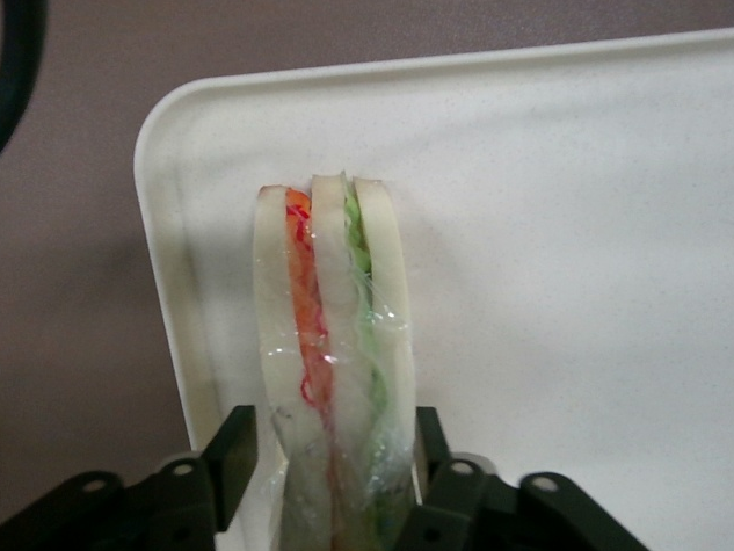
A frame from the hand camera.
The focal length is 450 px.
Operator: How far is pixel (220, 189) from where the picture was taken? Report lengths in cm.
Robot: roughly 17.3 cm
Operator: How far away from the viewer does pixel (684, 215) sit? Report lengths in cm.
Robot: roughly 16.9 cm
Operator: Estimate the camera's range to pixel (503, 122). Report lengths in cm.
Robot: roughly 16.4 cm
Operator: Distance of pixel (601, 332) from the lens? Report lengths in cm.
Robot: roughly 18.0 cm
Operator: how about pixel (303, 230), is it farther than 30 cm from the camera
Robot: nope
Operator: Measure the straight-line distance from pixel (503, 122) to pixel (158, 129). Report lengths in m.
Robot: roughly 0.128 m
